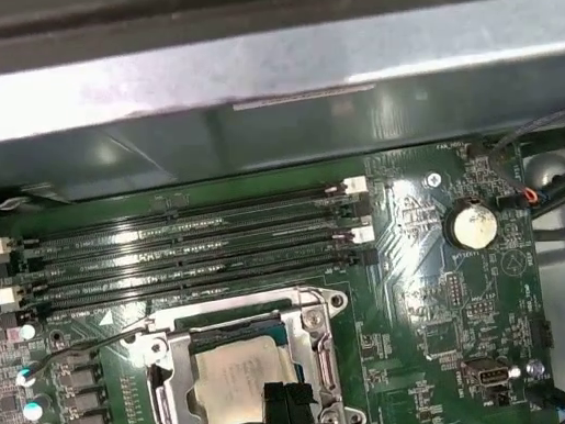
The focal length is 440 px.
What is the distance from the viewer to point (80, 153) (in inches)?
4.44

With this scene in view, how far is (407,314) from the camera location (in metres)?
0.200

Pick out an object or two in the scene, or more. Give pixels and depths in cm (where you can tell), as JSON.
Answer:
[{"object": "board", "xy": [426, 330], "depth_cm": 20.1}, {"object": "thin wire lever", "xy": [85, 350]}]

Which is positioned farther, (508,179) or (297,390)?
(508,179)

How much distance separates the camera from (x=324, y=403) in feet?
0.624

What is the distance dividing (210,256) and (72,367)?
0.078m

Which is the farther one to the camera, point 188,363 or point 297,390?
point 188,363

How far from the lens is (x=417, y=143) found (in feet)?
0.634

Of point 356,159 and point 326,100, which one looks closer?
point 326,100

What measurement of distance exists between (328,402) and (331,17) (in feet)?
0.579

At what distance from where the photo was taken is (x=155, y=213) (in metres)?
0.188

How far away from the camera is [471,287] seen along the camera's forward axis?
0.666 feet

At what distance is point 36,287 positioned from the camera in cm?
17.6

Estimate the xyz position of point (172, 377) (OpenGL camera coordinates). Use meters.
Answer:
(-0.046, -0.070, -0.178)

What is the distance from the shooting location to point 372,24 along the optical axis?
0.047 metres

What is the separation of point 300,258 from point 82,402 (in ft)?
0.371

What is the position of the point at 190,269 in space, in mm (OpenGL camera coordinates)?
(-41, -25, -189)

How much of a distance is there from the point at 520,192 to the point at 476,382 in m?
0.089
